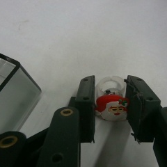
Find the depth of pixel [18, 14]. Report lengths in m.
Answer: about 0.160 m
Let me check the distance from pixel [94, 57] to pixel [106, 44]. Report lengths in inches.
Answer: about 0.7 in
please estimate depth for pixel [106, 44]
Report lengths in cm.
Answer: about 13.3 cm
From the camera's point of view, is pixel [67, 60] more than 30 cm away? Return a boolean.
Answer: false
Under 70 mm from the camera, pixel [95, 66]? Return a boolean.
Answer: false
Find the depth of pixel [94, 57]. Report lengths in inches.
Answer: about 5.1 in
